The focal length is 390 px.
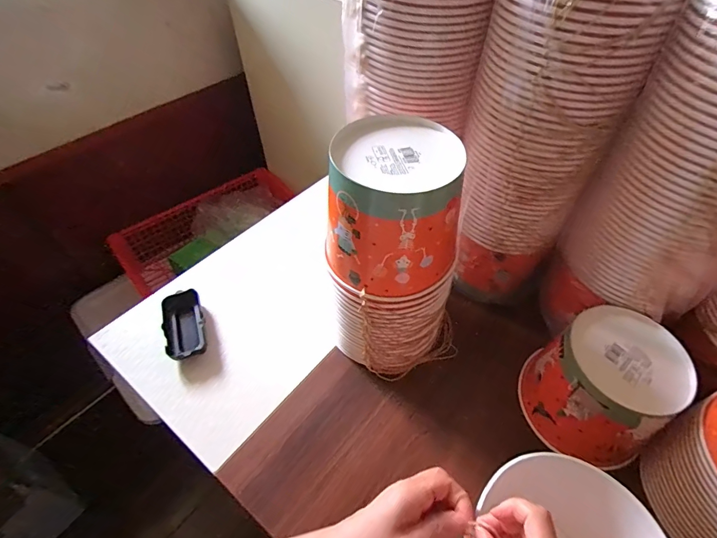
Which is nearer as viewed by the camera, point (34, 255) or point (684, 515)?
point (684, 515)

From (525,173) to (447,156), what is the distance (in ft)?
0.383

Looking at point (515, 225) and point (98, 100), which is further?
point (98, 100)

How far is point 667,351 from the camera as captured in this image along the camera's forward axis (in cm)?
42.2

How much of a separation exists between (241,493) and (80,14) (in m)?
0.863

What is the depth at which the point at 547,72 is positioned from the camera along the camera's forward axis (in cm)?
34.6

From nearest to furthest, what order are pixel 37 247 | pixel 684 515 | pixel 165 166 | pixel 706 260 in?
pixel 706 260 → pixel 684 515 → pixel 37 247 → pixel 165 166

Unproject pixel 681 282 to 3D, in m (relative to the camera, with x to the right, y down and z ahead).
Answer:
(0.340, 0.015, 0.384)

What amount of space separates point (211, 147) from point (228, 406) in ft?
2.829

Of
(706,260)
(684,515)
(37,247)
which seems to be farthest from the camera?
(37,247)

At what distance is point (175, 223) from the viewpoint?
1.137 meters

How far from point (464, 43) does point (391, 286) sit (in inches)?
10.98

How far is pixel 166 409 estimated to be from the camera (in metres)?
0.526

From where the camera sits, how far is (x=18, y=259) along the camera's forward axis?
0.922 m

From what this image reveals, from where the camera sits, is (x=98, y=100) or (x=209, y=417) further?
(x=98, y=100)

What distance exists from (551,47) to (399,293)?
273 millimetres

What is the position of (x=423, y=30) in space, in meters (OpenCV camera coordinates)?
(0.071, -0.253, 0.399)

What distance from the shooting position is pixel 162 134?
3.220 ft

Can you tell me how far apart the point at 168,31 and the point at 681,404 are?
48.39 inches

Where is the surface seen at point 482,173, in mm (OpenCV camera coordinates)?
(152, -116, 456)

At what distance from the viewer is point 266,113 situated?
123.8cm

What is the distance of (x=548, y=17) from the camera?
0.319 metres

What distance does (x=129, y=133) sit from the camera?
2.973ft
